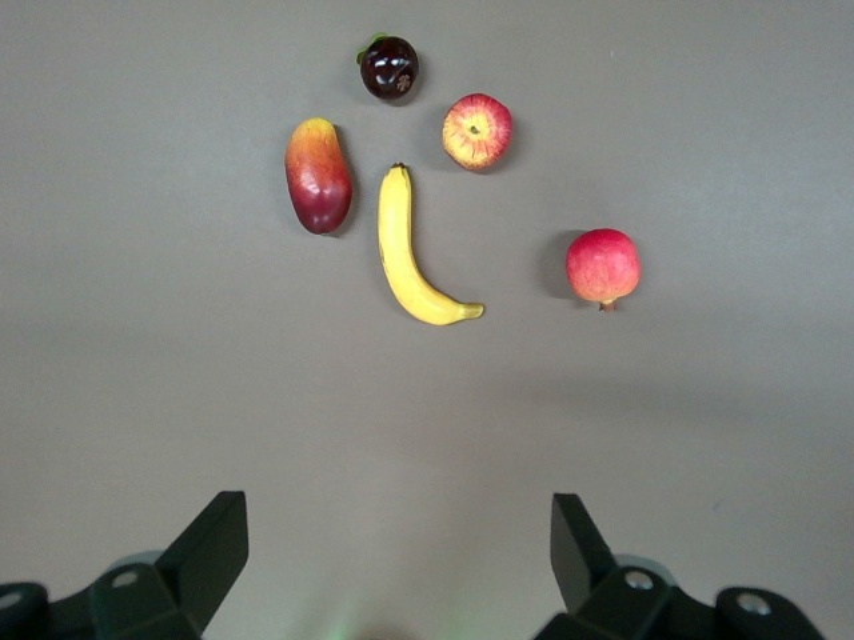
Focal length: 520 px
Q: With respect to the pomegranate, is the banana on the right or the left as seen in the photo?
A: Left
Q: Looking at the picture, are the fingertips to the right or to the left of the apple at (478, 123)?
A: Left
Q: The pomegranate won't move. To reach it, does the apple go up or down in the image?
A: Down
Q: With the banana as the fixed target, is the apple moved down or up in the image?
A: Down
